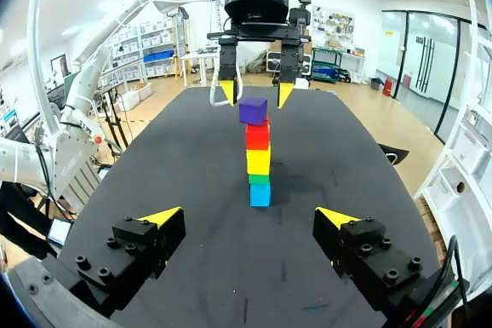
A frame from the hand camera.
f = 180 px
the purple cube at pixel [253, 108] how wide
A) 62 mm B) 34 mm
B
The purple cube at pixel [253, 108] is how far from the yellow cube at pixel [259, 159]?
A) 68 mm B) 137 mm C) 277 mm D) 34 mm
A
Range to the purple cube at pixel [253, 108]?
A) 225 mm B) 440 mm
A
